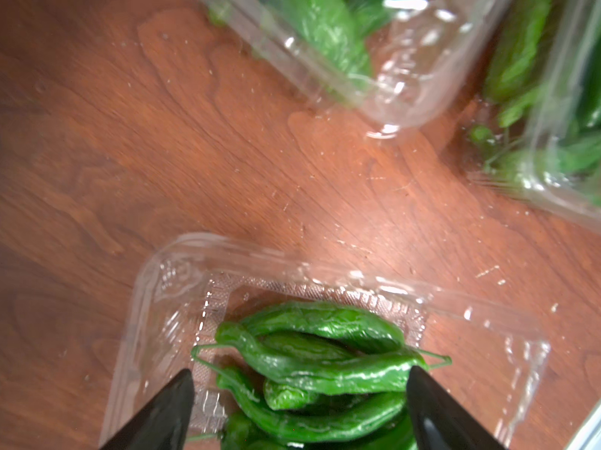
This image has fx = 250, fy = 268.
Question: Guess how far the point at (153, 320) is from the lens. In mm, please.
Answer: 133 millimetres

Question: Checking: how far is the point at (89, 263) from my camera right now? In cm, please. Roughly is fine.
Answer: 12 centimetres

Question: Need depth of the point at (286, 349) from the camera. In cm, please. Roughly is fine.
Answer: 12 centimetres

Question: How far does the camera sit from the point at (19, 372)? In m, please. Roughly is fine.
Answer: 0.13 metres

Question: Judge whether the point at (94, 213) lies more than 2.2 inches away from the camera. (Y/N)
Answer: Y

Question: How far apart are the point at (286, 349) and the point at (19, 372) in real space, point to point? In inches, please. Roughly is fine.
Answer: 5 inches

